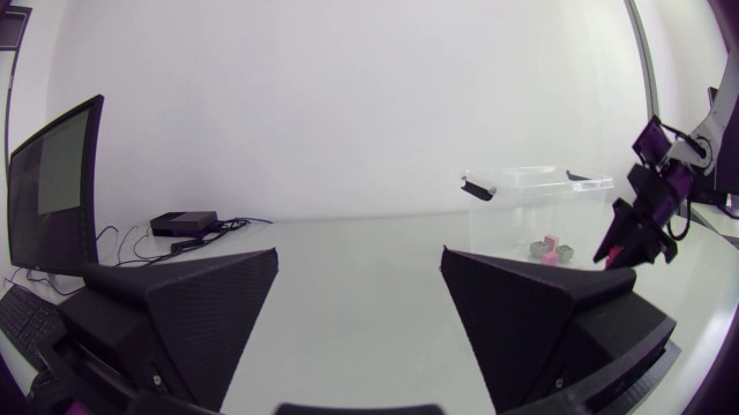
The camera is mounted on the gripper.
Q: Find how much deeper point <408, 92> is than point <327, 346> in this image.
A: Depth difference is 0.443m.
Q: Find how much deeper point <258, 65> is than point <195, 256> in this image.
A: Depth difference is 0.167m.
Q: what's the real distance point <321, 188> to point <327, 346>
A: Just about 0.559m.
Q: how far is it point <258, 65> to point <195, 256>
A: 0.605m or so.
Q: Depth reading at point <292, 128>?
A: Depth: 0.772m.
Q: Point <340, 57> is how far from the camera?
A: 0.720m, roughly.
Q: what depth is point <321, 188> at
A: Maybe 0.808m.
